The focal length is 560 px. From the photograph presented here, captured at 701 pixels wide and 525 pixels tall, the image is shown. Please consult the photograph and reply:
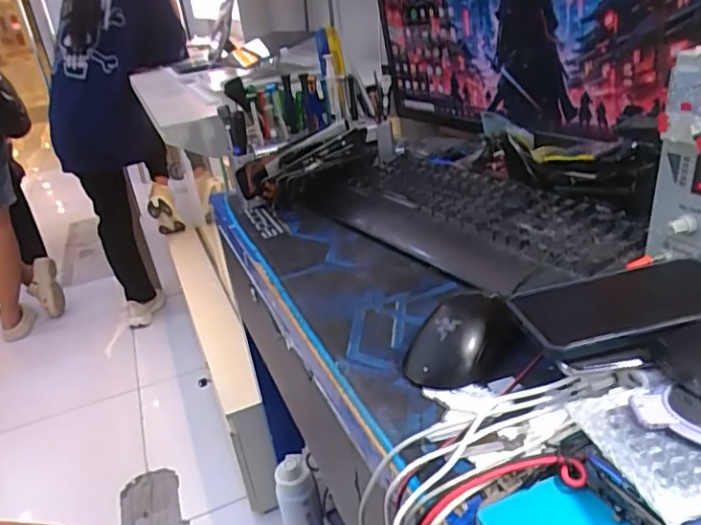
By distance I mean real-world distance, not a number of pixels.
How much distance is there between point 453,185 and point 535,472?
46.6 cm

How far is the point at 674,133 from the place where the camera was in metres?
0.46

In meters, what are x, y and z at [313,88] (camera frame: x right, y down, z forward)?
(-0.058, -0.276, 0.892)

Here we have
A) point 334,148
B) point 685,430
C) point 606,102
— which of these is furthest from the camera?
point 334,148

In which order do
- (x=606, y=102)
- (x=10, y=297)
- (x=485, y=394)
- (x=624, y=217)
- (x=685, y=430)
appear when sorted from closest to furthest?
(x=685, y=430), (x=485, y=394), (x=624, y=217), (x=606, y=102), (x=10, y=297)

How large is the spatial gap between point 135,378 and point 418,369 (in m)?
1.81

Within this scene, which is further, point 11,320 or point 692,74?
point 11,320

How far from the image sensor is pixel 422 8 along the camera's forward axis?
962 millimetres

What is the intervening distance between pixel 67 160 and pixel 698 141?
6.497 feet

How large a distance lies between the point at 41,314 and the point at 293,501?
1.88 metres

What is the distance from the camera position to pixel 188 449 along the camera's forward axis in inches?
78.67

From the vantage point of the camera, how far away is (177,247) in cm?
224.2

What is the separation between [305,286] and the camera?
2.090ft

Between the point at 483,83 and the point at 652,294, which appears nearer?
the point at 652,294

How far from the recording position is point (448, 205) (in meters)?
0.68

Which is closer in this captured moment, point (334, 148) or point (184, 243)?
point (334, 148)

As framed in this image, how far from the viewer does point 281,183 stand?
2.669 feet

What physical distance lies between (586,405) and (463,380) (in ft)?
0.35

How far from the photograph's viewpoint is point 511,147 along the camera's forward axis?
2.586 feet

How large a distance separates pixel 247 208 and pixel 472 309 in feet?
1.59

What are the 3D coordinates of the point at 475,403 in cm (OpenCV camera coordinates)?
(9.3, 10.5, 41.7)

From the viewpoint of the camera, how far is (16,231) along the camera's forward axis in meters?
2.45

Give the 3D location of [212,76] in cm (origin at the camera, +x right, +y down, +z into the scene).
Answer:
(-40.6, -54.6, 165.0)
